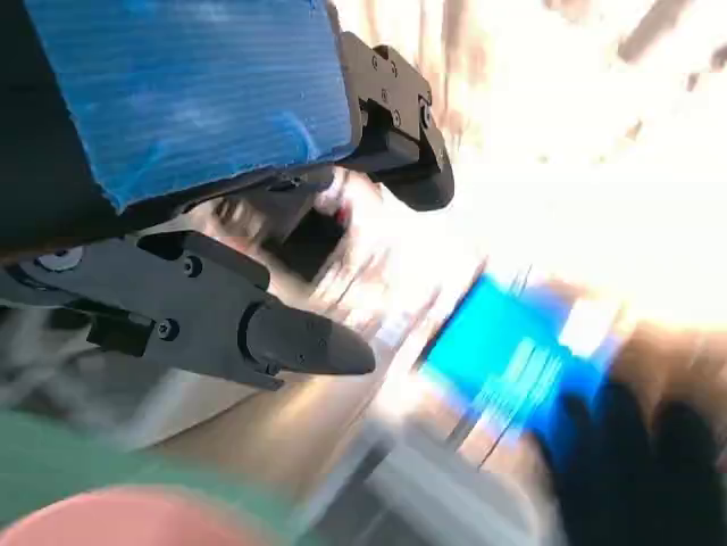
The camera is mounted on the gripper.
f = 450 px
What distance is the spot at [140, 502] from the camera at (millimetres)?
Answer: about 248 mm
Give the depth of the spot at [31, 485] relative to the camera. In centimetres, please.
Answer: about 33.7 cm
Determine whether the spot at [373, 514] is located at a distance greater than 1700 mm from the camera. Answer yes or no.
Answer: no
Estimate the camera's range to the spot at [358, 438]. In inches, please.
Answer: about 36.3 in
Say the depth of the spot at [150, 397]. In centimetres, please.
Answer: about 112.3 cm
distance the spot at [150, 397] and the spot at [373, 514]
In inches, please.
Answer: about 24.9 in
